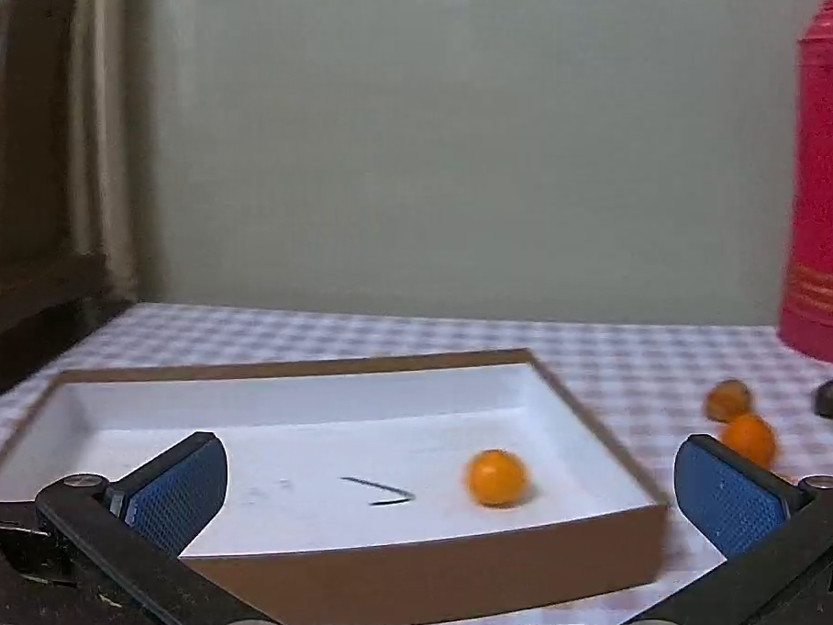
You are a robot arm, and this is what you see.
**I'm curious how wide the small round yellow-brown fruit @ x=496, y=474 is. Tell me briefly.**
33mm

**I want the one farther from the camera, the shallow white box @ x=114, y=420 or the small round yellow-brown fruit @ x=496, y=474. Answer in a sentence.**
The shallow white box is further.

